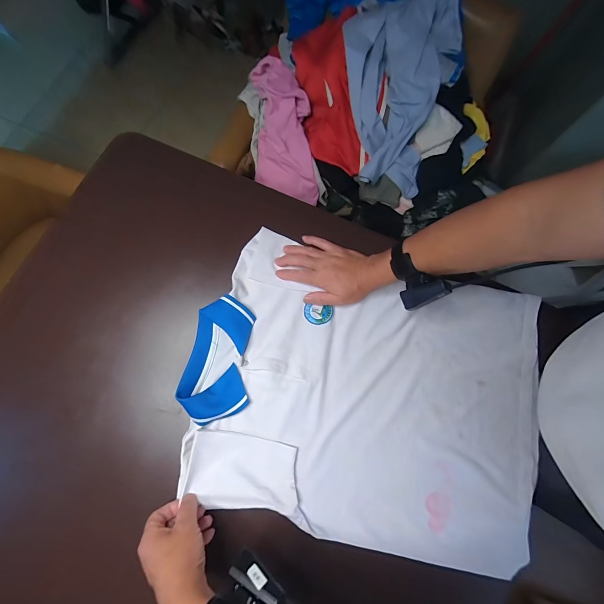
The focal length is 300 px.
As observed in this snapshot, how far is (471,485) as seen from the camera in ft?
1.58

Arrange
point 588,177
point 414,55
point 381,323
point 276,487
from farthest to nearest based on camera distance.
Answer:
point 414,55
point 381,323
point 276,487
point 588,177

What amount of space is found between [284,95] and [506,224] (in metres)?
0.65

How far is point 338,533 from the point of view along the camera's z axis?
461 mm

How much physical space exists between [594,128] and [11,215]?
5.350ft

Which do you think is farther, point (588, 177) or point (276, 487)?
point (276, 487)

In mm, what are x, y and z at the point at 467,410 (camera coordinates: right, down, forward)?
(277, 183, 506)

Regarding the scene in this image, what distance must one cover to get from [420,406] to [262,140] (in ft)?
2.39

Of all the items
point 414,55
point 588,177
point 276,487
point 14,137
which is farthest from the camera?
point 14,137

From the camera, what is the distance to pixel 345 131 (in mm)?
743

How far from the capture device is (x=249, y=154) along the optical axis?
2.696 feet

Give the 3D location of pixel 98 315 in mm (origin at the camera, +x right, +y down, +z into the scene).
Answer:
(-376, 25, 557)

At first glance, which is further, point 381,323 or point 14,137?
point 14,137

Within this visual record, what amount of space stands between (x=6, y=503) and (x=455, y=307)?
92.2 centimetres

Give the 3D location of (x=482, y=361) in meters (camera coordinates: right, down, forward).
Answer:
(0.318, 0.106, 0.530)

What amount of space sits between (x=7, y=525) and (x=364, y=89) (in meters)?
1.15

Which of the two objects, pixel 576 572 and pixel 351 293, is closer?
pixel 351 293

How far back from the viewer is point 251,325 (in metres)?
0.53

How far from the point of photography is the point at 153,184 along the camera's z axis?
73.5 centimetres

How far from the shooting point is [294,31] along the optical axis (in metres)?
0.81

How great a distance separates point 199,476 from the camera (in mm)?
470

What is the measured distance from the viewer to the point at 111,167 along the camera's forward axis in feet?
2.30

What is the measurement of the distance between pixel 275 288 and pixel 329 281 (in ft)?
0.34
